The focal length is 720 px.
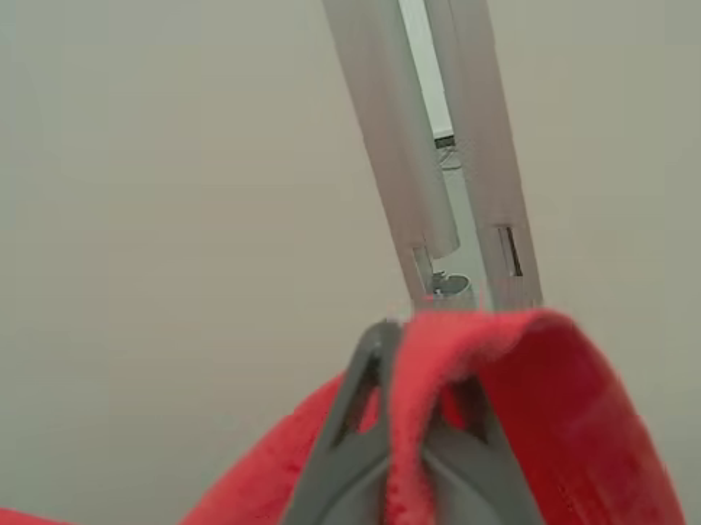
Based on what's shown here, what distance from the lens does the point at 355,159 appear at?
404 mm

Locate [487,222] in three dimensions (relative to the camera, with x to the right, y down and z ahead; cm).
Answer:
(7.8, -2.3, 40.3)

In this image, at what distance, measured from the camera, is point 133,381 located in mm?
500

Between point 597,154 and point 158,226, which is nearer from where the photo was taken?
point 597,154

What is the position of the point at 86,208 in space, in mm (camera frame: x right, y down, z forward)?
(-163, -33, 453)

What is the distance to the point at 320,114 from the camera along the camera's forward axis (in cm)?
39.8

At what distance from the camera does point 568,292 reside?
407mm

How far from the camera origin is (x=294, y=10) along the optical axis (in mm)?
379

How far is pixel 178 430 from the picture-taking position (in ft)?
1.675

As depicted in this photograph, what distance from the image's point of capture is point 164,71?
0.407 m

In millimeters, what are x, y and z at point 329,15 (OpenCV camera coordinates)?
(-10, -129, 377)

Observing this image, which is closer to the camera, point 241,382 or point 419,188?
point 419,188

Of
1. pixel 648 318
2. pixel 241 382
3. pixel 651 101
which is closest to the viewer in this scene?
pixel 651 101

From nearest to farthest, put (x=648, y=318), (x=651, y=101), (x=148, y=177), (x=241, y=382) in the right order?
(x=651, y=101), (x=648, y=318), (x=148, y=177), (x=241, y=382)

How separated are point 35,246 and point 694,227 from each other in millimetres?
401

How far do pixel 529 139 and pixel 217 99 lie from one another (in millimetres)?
173

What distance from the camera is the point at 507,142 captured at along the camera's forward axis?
382 millimetres

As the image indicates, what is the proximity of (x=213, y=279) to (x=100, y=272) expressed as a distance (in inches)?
3.05

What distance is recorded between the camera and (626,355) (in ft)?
1.360

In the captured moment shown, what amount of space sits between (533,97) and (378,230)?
11.4cm

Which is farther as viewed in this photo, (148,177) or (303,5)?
(148,177)

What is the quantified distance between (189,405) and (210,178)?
16.8 cm

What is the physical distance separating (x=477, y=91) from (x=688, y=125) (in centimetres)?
10.8
